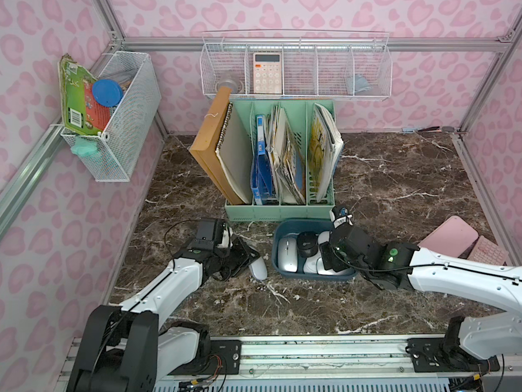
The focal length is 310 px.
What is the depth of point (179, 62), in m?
1.040
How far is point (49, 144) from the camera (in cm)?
66.7
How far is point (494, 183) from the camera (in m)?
1.098
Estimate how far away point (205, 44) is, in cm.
93.3
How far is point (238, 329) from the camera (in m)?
0.794
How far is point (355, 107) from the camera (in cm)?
118.9
